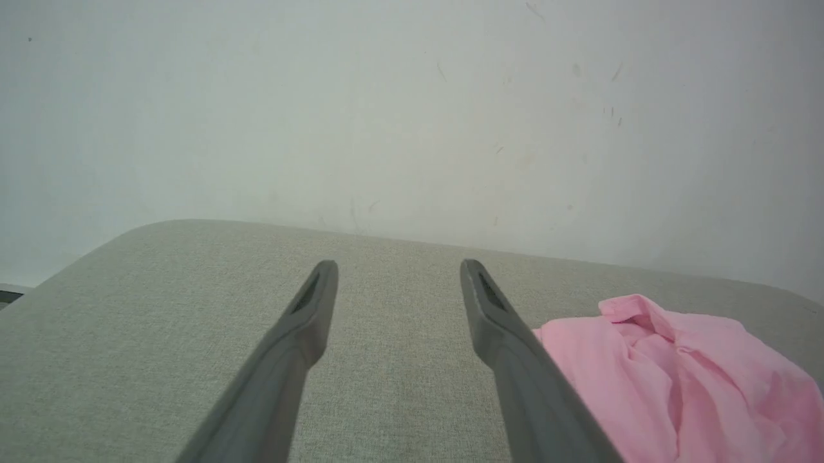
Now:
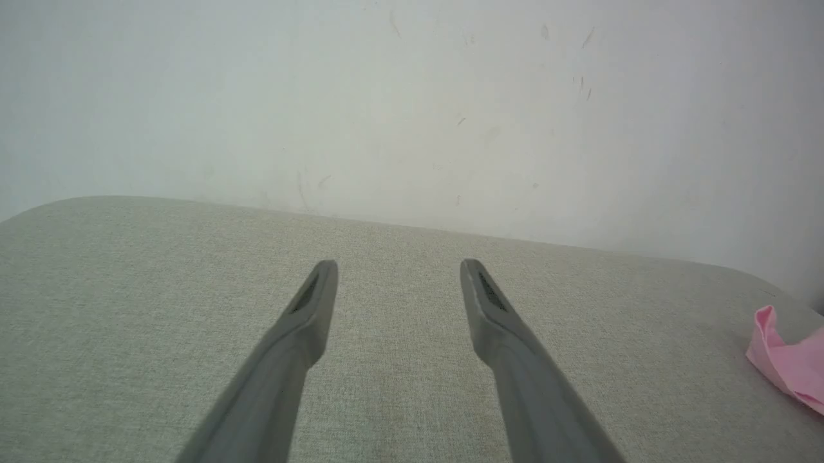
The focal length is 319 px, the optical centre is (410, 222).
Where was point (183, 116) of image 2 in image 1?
[255, 150]
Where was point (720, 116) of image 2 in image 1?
[750, 138]
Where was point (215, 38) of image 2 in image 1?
[286, 85]
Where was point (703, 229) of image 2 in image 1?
[741, 247]
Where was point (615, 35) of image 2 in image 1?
[642, 68]
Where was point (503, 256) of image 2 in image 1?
[543, 272]
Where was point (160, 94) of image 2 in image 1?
[237, 132]
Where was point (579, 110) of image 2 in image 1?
[610, 136]
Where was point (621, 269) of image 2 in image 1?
[657, 286]
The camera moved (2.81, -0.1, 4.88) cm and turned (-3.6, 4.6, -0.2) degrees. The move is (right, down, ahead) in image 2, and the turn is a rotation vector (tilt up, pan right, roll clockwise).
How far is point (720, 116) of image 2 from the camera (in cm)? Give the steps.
Match in image 1: (750, 138)
Lens distortion: too large to triangulate
Depth by eye: about 49.3 cm
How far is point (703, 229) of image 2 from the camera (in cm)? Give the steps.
Match in image 1: (741, 247)
Lens distortion: too large to triangulate
Depth by eye: about 61.0 cm
